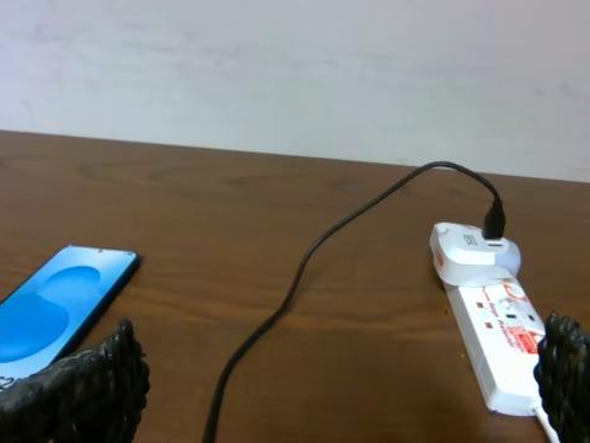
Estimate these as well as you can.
Question: Should you shift left or right to be lined up with the phone at (33, 330)?
A. left B. right
Answer: A.

